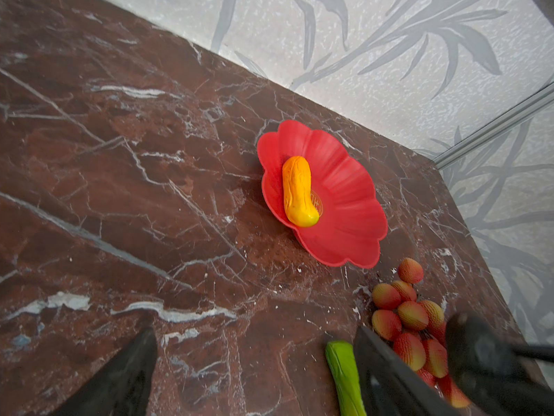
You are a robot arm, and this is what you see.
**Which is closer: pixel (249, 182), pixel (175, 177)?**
Pixel (175, 177)

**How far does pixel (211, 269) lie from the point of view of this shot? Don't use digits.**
Twenty-seven centimetres

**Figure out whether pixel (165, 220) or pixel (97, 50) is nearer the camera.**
Pixel (165, 220)

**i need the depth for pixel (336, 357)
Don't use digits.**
Twenty-eight centimetres

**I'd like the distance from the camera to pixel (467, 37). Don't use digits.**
Fifty-six centimetres

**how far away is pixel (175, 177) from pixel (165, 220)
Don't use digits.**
Six centimetres

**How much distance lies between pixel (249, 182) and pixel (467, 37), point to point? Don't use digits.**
Fifty-nine centimetres

